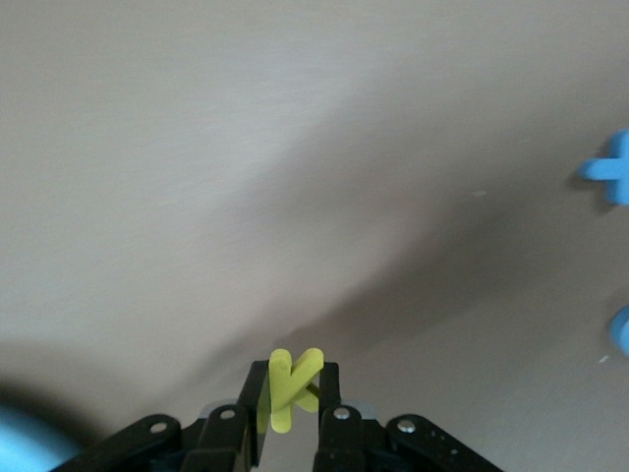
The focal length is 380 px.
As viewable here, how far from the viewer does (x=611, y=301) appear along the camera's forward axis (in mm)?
170

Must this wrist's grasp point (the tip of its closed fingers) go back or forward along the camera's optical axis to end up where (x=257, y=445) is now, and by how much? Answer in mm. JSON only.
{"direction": "back", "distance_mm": 34}

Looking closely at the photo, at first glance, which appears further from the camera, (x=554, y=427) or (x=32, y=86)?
(x=554, y=427)

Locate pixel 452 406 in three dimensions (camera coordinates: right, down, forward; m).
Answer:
(0.066, 0.082, 0.186)

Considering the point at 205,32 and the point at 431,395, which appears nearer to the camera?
the point at 205,32

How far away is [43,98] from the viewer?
16.6cm

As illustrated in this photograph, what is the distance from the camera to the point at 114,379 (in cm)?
19.3

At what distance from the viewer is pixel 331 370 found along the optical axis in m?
0.152

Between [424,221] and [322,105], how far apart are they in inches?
2.60

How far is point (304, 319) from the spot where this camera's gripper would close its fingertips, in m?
0.030

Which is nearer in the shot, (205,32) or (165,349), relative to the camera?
(205,32)

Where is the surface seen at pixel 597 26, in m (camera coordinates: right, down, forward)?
(0.109, -0.083, 0.147)

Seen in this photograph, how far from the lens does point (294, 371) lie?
0.488 ft

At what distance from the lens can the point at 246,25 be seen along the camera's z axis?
15.5 cm

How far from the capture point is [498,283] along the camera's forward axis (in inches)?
6.74

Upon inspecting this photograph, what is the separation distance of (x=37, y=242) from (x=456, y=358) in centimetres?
20.7

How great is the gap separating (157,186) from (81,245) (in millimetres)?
49

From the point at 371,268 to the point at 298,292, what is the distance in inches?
1.39

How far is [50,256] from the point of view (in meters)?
0.181

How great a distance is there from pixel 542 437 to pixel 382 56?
0.638 ft

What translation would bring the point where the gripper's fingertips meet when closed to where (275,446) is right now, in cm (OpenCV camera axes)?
(-1.1, 4.5, 3.2)

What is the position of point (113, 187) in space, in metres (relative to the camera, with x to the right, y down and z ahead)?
(-0.093, -0.024, 0.172)

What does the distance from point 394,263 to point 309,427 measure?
96 millimetres

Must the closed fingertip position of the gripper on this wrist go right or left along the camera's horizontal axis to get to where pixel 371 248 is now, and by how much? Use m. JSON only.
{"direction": "right", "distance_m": 0.034}

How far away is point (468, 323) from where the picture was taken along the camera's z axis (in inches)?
6.93
